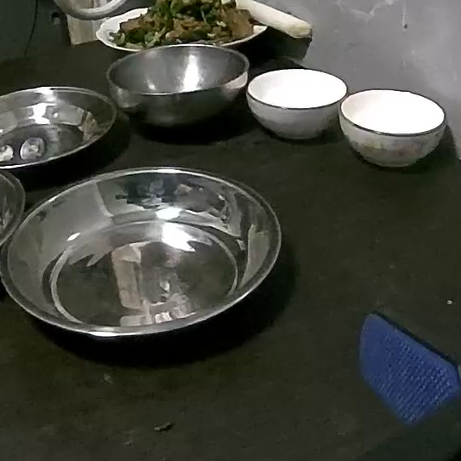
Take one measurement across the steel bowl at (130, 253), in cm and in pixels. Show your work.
Real size ≈ 16.4 cm
Edges: (1, 276), (279, 227)
Size in the image = √((279 - 1)² + (276 - 227)²) = 282 px
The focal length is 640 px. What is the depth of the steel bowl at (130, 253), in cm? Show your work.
Depth = focal length × real size / size in the image = 640 × 16.4 / 282 = 37.2 cm
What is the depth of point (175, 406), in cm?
29.5
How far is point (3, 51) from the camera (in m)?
1.398
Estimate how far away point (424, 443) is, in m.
0.063
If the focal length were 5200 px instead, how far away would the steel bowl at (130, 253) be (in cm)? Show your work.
Depth = focal length × real size / size in the image = 5200 × 16.4 / 282 = 302.4 cm
